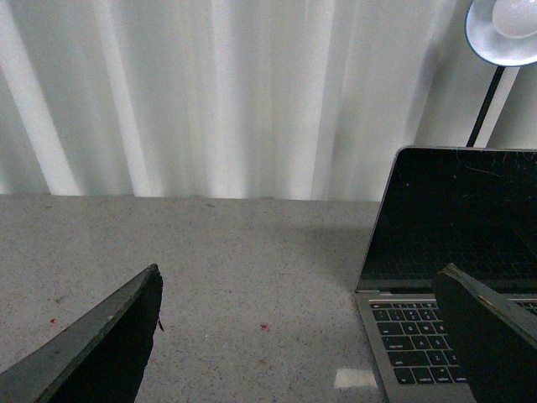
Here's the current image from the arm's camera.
Tell me how much farther the gripper must advance to line up with the keyboard seen at (422, 356). I need it in cm.
Answer: 14.7
To aim at the keyboard seen at (422, 356), where should the TCP go, across and up or down, in cm? Use signs: + is right and down.
Answer: [+15.4, +24.3]
